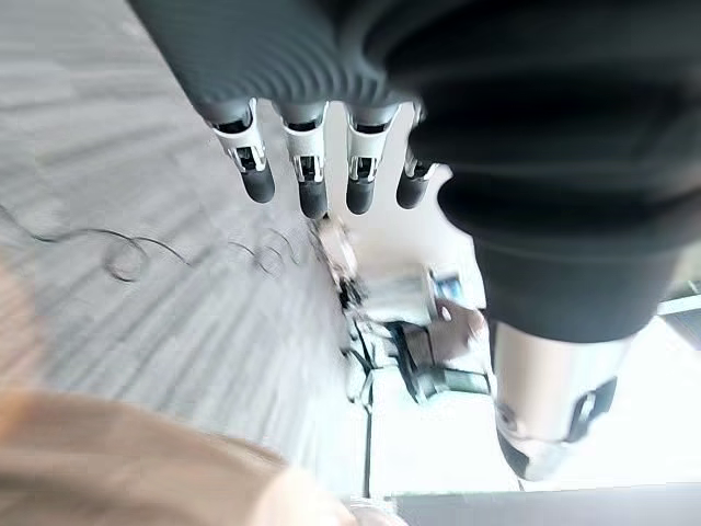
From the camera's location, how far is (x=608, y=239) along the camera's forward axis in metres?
0.069

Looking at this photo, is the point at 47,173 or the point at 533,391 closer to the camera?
the point at 533,391

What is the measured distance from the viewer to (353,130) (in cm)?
14.9

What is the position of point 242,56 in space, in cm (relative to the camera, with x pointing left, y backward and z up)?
(2.6, -7.7, 5.1)

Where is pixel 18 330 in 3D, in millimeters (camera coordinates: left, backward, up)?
(617, -619, -87)

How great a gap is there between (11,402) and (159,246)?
0.770m

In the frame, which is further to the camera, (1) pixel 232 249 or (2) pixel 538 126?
(1) pixel 232 249

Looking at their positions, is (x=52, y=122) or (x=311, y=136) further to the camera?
(x=52, y=122)

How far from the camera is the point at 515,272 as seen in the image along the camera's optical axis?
0.300ft

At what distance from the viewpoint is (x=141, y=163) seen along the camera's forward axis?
39.85 inches

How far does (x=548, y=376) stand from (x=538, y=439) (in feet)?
0.196

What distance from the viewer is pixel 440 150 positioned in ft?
0.252

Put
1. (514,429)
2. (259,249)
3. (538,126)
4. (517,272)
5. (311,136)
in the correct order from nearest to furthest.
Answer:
(538,126) < (517,272) < (311,136) < (514,429) < (259,249)

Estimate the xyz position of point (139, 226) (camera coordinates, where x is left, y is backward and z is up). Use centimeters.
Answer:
(60.4, -95.1, 15.5)

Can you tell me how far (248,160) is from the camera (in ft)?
0.508

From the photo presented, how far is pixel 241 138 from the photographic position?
134mm

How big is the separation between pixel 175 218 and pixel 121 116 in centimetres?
30.9

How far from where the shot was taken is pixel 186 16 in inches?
3.07

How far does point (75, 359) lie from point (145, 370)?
0.579 feet

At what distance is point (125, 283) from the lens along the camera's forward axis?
2.839 feet

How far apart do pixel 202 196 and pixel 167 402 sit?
0.756 metres

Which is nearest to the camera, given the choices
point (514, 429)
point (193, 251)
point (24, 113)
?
point (514, 429)
